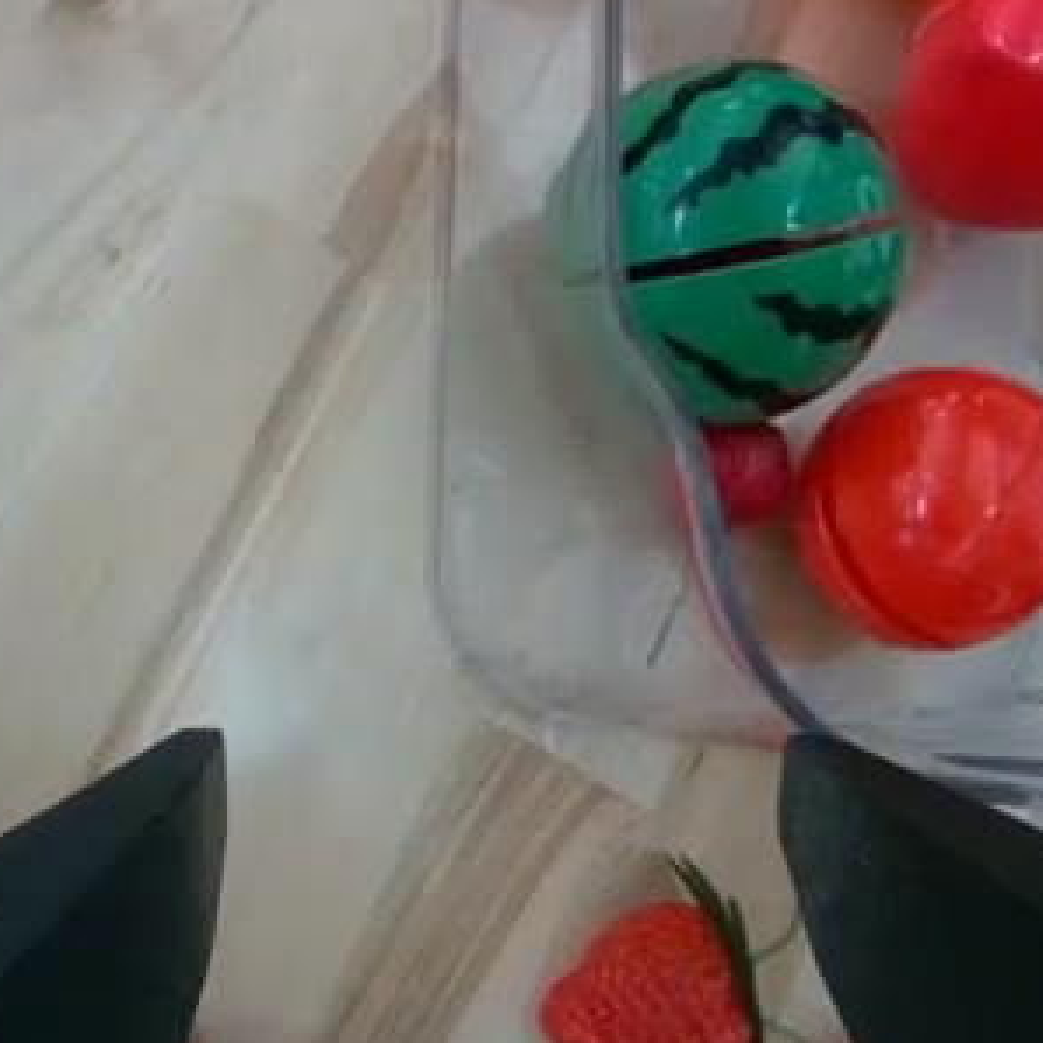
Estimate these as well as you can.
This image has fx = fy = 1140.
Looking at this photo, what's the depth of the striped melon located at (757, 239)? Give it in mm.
182
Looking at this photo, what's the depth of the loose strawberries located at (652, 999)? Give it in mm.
195
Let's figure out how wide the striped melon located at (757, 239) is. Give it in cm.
4.7
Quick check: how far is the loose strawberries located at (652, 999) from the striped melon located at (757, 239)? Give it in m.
0.129
